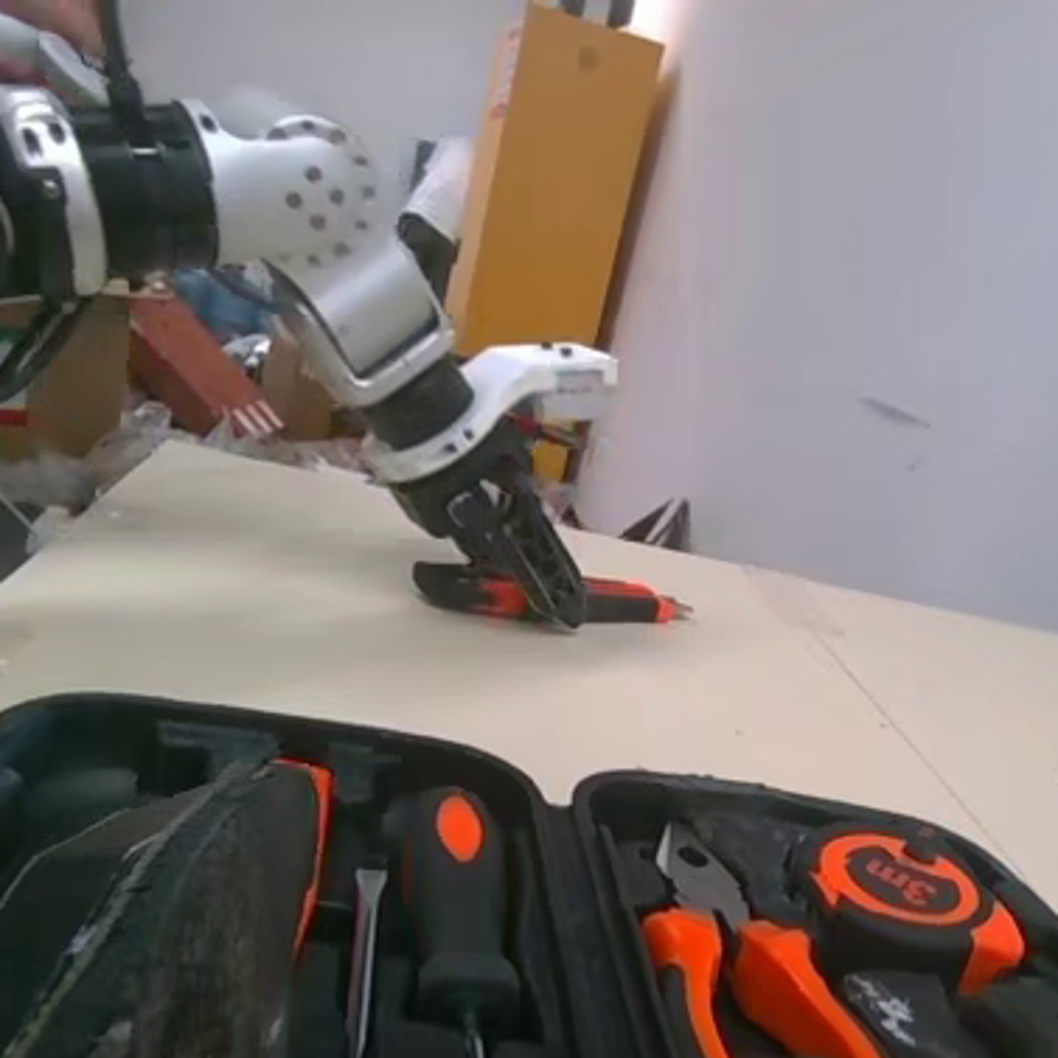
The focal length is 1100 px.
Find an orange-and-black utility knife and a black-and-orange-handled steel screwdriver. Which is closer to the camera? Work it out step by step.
Orange-and-black utility knife: pixel (450, 587), depth ≈ 49.6 cm
Black-and-orange-handled steel screwdriver: pixel (899, 910), depth ≈ 29.3 cm
Compare the depths: 29.3 < 49.6
Answer: black-and-orange-handled steel screwdriver
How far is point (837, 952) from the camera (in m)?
0.285
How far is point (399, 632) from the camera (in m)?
0.454
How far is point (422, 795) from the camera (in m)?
0.295
